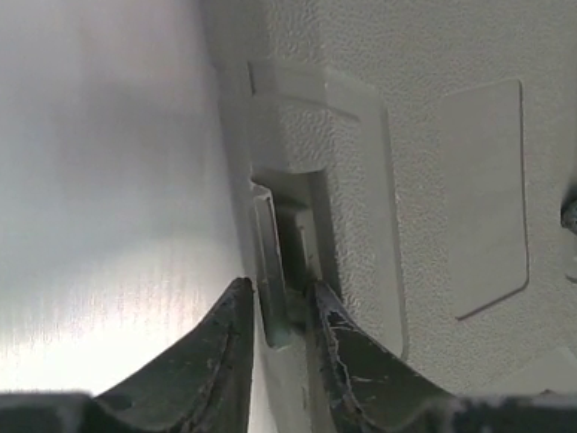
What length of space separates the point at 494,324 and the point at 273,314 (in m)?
0.08

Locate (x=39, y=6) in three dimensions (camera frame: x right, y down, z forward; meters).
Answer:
(-0.060, -0.050, 0.139)

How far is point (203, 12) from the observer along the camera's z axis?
158 mm

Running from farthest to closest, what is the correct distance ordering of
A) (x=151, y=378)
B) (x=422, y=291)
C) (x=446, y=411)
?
(x=422, y=291) > (x=151, y=378) > (x=446, y=411)

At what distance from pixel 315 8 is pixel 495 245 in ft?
0.31

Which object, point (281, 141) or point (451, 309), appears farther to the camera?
point (451, 309)

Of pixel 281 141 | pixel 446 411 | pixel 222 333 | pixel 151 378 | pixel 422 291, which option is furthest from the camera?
pixel 422 291

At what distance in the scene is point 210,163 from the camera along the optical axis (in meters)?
0.17

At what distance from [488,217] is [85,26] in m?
0.13

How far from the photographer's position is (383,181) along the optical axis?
0.16 metres

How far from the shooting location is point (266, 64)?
14.1 centimetres

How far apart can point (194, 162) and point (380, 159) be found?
5.3cm

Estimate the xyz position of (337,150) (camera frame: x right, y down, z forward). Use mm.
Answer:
(12, -17, 146)

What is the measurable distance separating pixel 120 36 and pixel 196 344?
0.09m

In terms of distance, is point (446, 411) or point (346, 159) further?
point (346, 159)

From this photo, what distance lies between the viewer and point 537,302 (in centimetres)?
20.2

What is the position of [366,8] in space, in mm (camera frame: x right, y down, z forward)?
(19, -52, 145)

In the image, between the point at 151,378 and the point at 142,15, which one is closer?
the point at 151,378

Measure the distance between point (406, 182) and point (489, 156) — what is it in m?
0.03

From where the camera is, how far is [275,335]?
0.15 m

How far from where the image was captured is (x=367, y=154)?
15.1 centimetres

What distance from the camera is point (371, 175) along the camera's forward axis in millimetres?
154

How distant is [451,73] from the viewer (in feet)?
0.53
